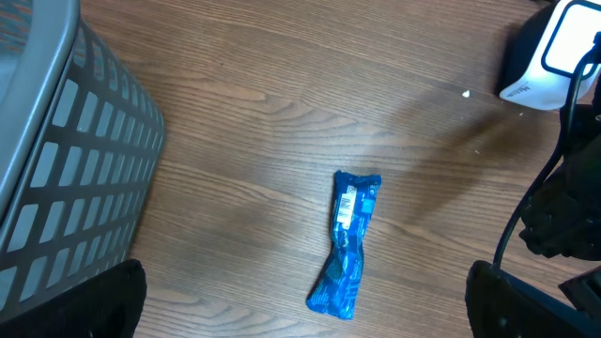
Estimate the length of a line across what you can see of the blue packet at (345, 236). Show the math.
Real span: about 18.0 cm
Edge pixels: (328, 314), (358, 177)
Apparent span = sqrt((358 - 328)^2 + (314 - 177)^2) = 140 px
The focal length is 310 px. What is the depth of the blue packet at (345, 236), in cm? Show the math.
Depth = focal length * real span / apparent span = 310 * 18.0 / 140 = 39.9 cm
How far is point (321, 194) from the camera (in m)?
0.416
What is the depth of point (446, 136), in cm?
43.4
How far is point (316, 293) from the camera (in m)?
0.392
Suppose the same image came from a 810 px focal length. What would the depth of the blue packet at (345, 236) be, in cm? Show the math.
Depth = focal length * real span / apparent span = 810 * 18.0 / 140 = 104.1 cm
